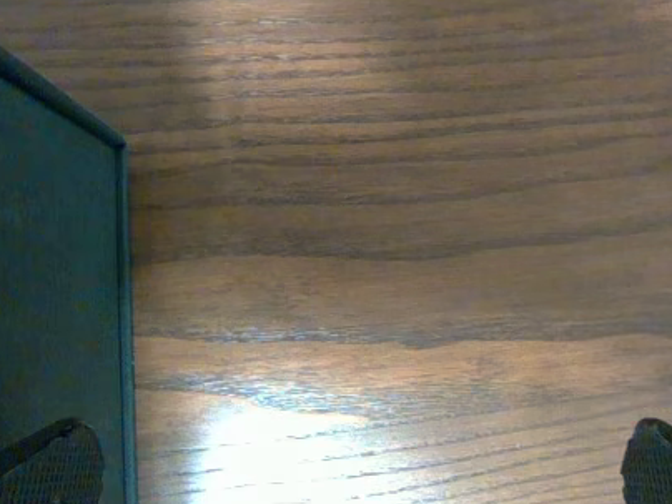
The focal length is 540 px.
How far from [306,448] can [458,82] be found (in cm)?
11.7

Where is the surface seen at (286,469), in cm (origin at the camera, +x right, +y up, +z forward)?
(-1.4, -6.2, 15.4)

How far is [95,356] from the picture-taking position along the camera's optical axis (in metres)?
0.132

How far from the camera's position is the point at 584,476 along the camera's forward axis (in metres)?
0.156

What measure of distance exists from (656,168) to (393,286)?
90 mm

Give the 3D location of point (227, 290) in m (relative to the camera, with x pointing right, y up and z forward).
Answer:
(-0.031, -0.011, 0.157)

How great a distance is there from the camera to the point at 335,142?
161 mm

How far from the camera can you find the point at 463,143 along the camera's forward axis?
162mm

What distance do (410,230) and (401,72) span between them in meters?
0.048

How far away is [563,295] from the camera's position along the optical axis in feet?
0.522

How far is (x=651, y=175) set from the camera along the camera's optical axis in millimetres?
162

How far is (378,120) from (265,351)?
0.248 feet

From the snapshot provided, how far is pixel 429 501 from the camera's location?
0.506ft

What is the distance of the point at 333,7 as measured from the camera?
164 mm

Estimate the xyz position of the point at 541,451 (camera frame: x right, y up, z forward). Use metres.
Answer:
(0.061, -0.059, 0.156)

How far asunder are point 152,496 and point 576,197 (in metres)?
0.152

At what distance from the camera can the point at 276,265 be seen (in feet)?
0.517

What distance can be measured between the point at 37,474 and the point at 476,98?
0.144m
